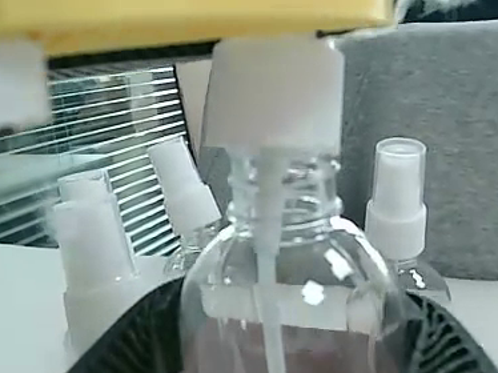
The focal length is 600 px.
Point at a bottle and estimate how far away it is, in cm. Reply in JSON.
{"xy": [296, 312], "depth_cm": 11.0}
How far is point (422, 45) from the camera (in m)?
0.50
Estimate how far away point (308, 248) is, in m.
0.11
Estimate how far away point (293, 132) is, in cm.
9.8
